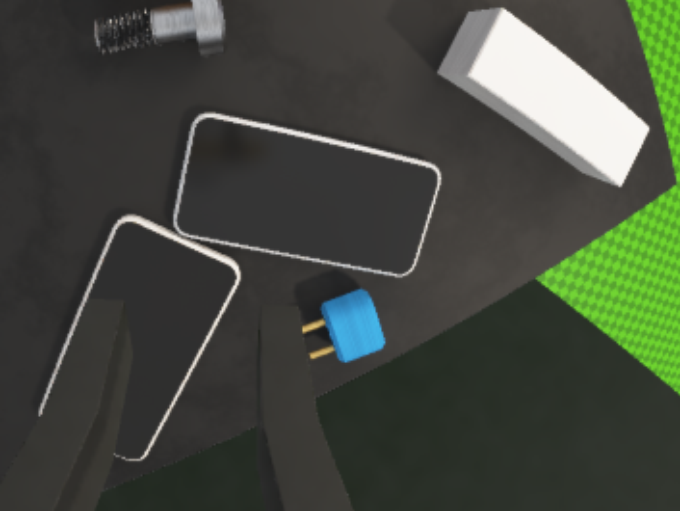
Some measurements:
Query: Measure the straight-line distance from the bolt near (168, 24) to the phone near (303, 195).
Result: about 0.116 m
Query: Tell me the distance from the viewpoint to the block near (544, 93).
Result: about 0.279 m
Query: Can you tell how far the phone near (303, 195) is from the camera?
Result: about 0.306 m
